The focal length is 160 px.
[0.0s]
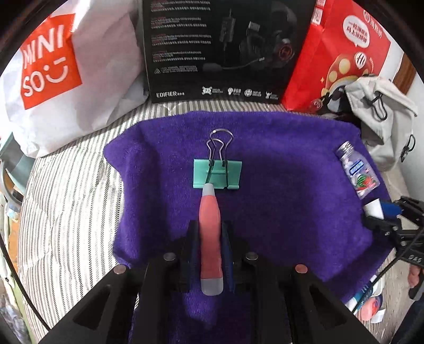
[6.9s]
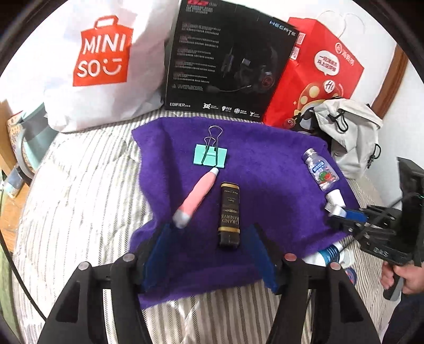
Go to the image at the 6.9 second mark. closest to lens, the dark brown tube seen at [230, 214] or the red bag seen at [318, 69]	The dark brown tube.
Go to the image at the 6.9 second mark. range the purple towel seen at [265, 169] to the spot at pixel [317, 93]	22.0 centimeters.
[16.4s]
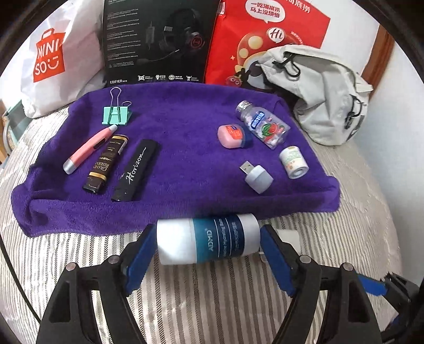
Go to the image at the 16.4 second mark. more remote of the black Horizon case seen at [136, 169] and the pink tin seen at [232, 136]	The pink tin.
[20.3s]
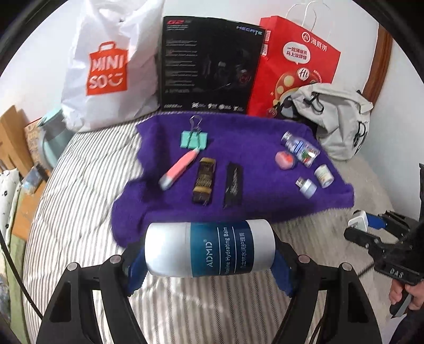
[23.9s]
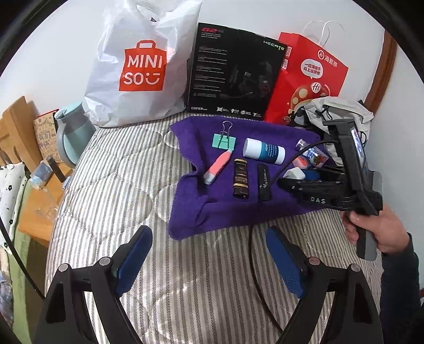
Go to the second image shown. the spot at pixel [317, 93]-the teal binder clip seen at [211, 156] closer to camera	The teal binder clip seen at [211, 156].
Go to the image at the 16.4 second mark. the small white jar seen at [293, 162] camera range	17.2 centimeters.
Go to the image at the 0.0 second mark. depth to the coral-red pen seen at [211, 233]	11.2 centimeters.
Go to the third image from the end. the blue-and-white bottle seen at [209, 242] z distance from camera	10.4 centimeters.
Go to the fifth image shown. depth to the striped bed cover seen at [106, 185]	22.4 centimeters.
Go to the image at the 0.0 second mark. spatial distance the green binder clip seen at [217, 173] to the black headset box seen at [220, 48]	15.8 centimeters.
